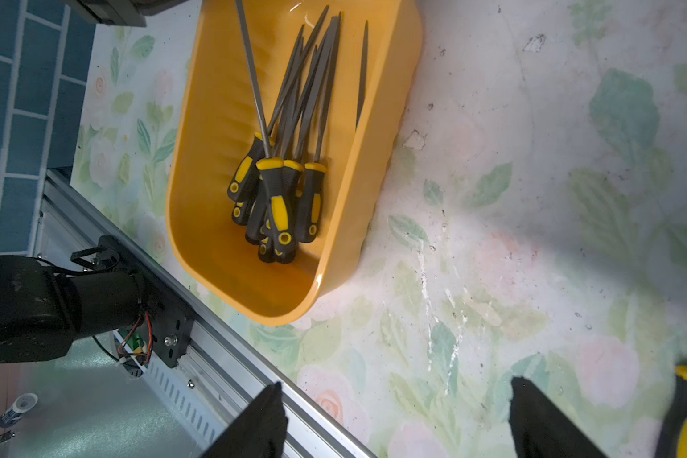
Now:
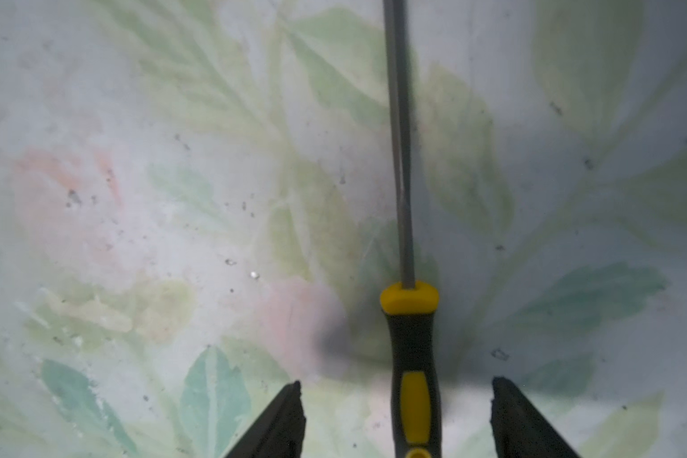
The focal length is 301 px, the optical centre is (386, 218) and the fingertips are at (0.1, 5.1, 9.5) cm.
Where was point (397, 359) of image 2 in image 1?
[679, 409]
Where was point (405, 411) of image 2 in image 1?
[681, 444]
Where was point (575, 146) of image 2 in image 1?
out of view
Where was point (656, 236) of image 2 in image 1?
out of view
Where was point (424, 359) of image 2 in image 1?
out of view
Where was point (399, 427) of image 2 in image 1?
[667, 453]
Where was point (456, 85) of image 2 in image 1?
out of view
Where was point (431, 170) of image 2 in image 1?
out of view
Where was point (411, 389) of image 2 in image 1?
out of view
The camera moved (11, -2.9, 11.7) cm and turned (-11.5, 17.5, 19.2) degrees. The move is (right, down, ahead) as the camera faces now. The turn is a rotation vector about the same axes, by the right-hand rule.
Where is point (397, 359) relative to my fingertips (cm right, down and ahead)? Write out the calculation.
Same point in image 1: (679, 409)
Lens distortion: small
Without the rotation = (679, 409) rotated by (11.5, -17.5, -19.2) degrees = (551, 241)
Disparity in x = 551 - 397 = 154 px
Pixels from centre = 551 - 386 = 165 px
Depth = (focal length × move right - pixels from centre × move ahead) / disparity = (301 × 11 - 165 × 11.7) / 154 = (3311 - 1930.5) / 154 = 1380.5 / 154 = 9.0 cm
Right of the camera ≈ 0.3 cm
Down from the camera ≈ 3.9 cm
Offset = (right, down, depth) - fingertips = (0.3, 3.9, 9.0) - (0.1, 5.1, 9.5) = (0.2, -1.2, -0.5) cm
Between the fingers? maybe
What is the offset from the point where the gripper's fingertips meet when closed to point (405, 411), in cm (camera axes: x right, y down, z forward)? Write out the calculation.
Same point in image 1: (681, 444)
Lens distortion: small
Without the rotation = (681, 444) rotated by (11.5, -17.5, -19.2) degrees = (556, 264)
Disparity in x = 556 - 405 = 151 px
Pixels from centre = 556 - 386 = 170 px
Depth = (focal length × move right - pixels from centre × move ahead) / disparity = (301 × 11 - 170 × 11.7) / 151 = (3311 - 1989) / 151 = 1322 / 151 = 8.8 cm
Right of the camera ≈ 0.6 cm
Down from the camera ≈ 5.2 cm
Offset = (right, down, depth) - fingertips = (0.6, 5.2, 8.8) - (0.1, 5.1, 9.5) = (0.5, 0.1, -0.7) cm
Between the fingers? yes
